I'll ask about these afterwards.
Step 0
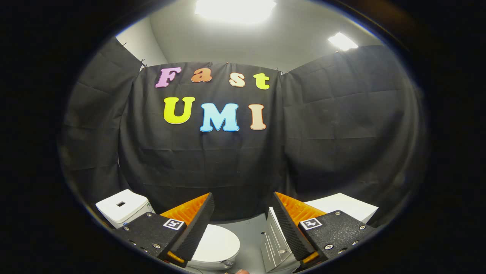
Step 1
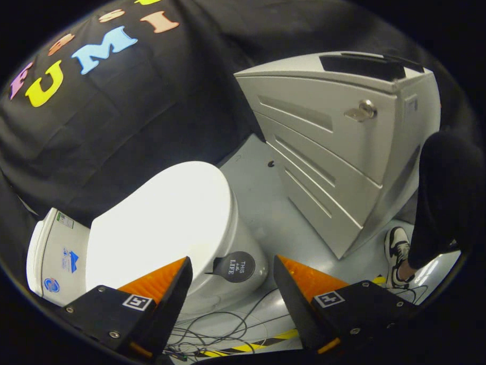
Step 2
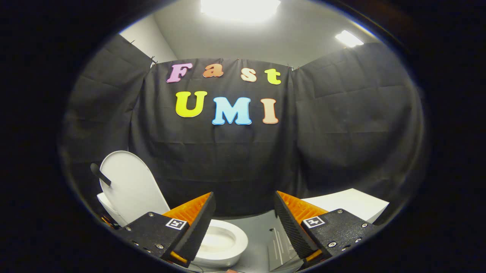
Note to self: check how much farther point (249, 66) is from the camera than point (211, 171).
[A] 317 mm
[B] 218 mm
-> B
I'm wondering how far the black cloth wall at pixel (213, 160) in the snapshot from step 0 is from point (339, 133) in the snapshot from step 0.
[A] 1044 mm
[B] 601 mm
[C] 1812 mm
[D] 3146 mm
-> A
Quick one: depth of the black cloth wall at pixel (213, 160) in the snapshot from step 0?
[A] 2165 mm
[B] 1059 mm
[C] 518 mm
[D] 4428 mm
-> B
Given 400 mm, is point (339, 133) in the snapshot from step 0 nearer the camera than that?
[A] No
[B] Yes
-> A
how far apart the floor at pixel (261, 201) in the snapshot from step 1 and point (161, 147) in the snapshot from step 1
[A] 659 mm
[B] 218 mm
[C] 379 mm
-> A
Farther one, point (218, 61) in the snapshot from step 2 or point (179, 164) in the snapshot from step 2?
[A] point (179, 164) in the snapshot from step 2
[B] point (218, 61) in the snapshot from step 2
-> B
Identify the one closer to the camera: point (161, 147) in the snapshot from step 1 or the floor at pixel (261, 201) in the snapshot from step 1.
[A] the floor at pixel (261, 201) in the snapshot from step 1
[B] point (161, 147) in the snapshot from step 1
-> A
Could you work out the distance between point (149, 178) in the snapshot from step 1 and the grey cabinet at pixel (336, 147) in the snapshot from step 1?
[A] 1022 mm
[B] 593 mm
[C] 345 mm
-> A
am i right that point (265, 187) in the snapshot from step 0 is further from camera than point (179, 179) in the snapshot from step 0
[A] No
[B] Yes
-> B
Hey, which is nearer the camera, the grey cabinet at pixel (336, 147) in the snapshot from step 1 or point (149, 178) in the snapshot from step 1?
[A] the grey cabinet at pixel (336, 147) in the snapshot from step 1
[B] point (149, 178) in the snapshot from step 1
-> A
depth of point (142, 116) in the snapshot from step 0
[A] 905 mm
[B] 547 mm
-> A
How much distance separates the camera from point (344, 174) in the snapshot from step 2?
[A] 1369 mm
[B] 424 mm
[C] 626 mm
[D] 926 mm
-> C
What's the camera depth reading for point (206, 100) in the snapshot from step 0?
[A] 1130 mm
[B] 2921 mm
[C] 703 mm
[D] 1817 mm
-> A
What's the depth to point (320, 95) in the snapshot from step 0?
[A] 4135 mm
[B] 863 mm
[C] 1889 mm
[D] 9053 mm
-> B
